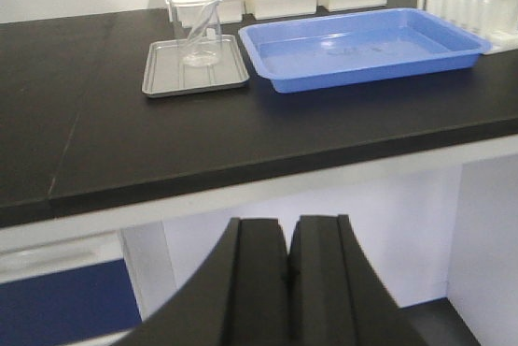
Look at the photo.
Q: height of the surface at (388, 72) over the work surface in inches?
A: 0.6 inches
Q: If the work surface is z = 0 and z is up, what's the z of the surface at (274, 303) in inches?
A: 7.0 inches
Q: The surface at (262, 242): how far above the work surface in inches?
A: 6.9 inches
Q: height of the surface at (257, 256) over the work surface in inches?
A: 7.0 inches
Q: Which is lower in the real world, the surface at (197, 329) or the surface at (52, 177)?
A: the surface at (52, 177)
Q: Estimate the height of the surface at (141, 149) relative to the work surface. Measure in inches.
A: 0.0 inches
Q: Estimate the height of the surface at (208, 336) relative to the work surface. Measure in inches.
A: 7.4 inches
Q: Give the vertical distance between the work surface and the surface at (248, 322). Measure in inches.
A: 7.1 inches
